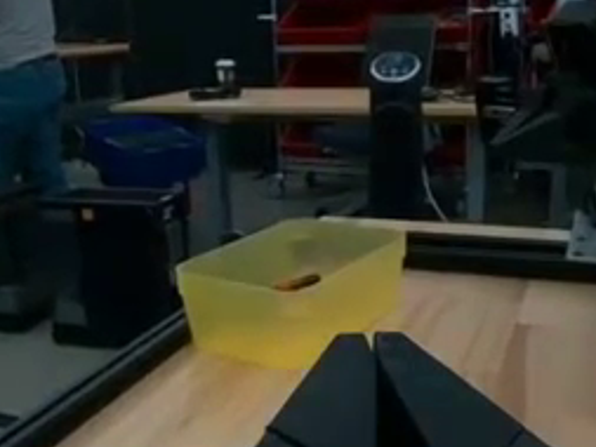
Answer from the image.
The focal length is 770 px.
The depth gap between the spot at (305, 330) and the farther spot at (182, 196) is 221 centimetres.
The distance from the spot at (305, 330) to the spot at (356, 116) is 238 centimetres.
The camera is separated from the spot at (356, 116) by 288 centimetres.
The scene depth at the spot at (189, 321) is 60 centimetres.
